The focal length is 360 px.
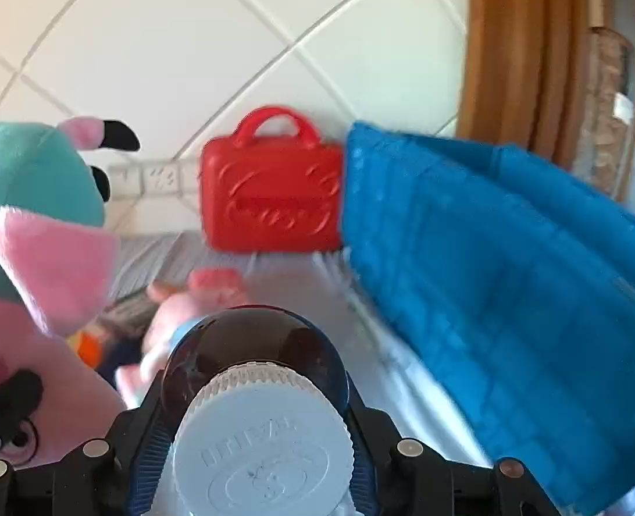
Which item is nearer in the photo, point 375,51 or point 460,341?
point 460,341

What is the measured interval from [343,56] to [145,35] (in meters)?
0.413

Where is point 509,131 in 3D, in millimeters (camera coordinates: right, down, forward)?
(510, -329, 799)

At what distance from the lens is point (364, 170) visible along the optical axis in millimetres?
514

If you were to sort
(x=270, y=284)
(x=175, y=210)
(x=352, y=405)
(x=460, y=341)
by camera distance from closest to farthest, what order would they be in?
(x=352, y=405) → (x=460, y=341) → (x=270, y=284) → (x=175, y=210)

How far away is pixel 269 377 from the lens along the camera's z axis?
0.069m

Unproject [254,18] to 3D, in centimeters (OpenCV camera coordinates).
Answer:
(-10.1, -48.2, 59.6)

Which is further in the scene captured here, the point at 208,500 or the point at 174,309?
the point at 174,309

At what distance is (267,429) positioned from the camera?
64 millimetres

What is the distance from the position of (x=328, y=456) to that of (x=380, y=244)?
1.480 ft

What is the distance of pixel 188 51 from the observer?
0.584m

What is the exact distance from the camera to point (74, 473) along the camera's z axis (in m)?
0.052

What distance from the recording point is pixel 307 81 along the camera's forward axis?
70.4cm

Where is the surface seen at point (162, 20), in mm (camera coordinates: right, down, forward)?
(-270, -465, 532)

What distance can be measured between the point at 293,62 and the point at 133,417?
0.746 meters

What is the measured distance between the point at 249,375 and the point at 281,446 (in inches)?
0.64

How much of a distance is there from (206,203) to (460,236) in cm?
44.9

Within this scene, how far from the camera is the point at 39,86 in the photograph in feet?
1.596

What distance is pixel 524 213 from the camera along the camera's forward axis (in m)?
0.286

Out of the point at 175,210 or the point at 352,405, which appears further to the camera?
the point at 175,210

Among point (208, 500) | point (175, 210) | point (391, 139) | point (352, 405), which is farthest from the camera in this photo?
point (175, 210)

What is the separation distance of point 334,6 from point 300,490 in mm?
818

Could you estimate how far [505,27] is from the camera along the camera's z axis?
26.15 inches
